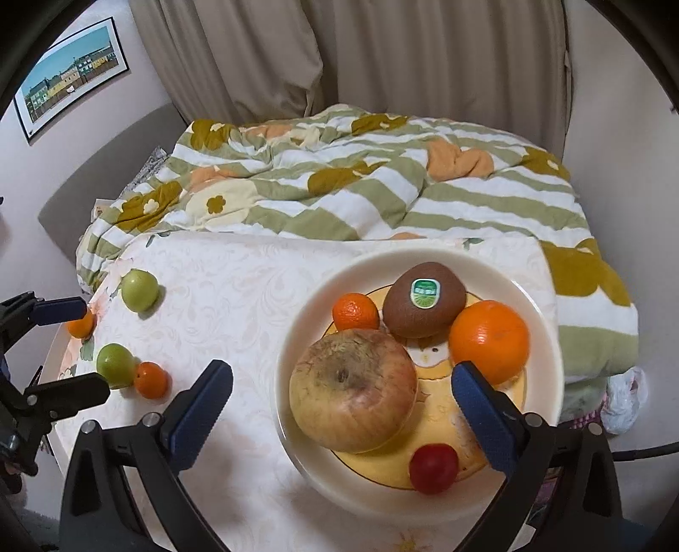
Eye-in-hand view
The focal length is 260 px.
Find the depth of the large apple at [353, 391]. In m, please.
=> Maybe 0.114m.
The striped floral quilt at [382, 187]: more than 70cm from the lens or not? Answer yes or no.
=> no
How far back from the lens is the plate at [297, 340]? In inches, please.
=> The plate at [297, 340] sits about 7.3in away.
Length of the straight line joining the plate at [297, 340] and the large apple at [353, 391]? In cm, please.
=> Straight line: 8.0cm.
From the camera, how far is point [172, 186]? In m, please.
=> Maybe 0.838m.
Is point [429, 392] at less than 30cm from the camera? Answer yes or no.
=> yes
